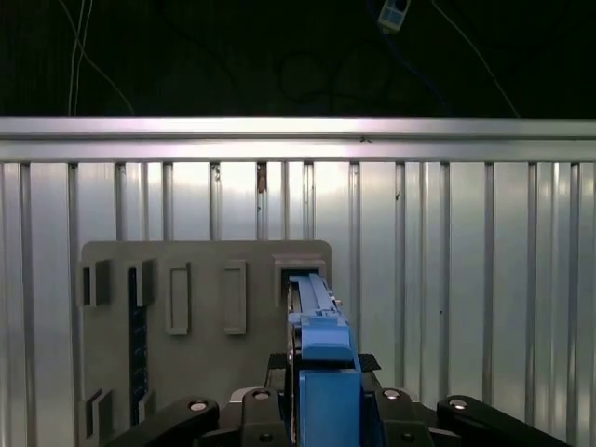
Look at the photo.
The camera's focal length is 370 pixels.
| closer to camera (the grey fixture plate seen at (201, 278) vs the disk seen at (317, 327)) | the disk |
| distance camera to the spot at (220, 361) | 12 inches |
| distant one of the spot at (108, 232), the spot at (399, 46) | the spot at (399, 46) |
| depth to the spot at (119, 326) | 12 inches |
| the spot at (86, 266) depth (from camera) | 11 inches |
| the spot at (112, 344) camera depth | 12 inches |
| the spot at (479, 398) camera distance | 13 inches |
